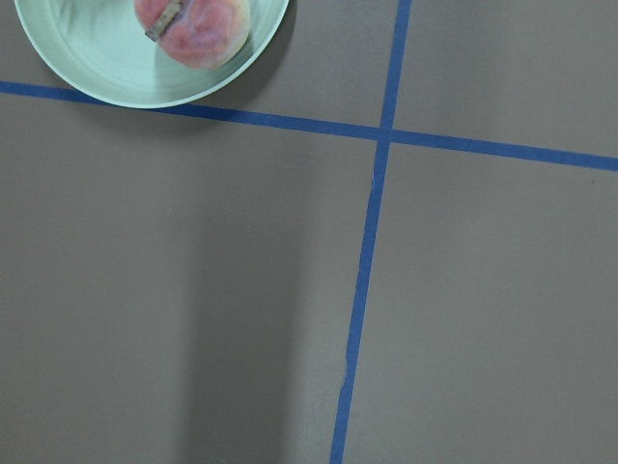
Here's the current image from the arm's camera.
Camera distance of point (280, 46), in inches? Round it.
Around 14 in.
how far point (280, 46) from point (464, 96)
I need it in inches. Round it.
Around 6 in.
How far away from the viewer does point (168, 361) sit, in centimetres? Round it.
Around 38 cm.
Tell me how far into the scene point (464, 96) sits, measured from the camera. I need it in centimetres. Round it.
Around 35 cm.
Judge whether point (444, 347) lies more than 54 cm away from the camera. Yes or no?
No.
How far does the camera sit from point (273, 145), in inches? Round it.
Around 14 in.
